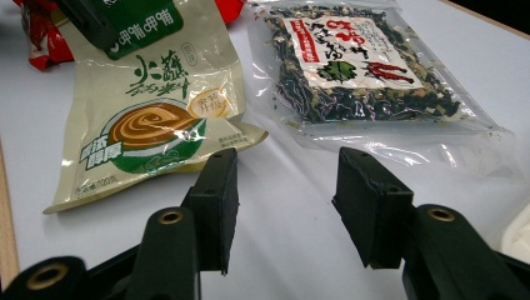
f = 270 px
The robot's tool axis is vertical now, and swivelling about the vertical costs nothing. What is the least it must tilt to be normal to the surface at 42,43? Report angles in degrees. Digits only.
32
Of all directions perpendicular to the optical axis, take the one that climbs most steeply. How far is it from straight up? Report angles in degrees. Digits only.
51
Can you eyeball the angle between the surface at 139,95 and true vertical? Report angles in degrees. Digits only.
74
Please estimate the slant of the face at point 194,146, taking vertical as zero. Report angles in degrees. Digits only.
70
